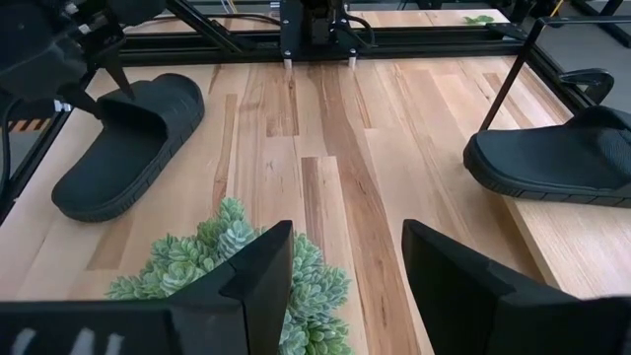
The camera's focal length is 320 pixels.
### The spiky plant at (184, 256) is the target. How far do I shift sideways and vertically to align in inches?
3.4 inches left / 1.8 inches down.

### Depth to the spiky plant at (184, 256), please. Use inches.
6.9 inches.

